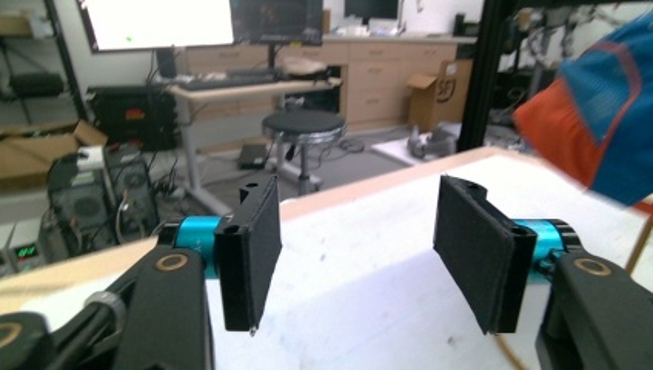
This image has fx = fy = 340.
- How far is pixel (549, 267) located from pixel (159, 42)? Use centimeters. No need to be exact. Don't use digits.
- one hundred sixty-nine centimetres
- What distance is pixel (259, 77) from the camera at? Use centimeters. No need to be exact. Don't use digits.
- one hundred sixty-six centimetres
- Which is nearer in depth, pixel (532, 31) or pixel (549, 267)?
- pixel (549, 267)
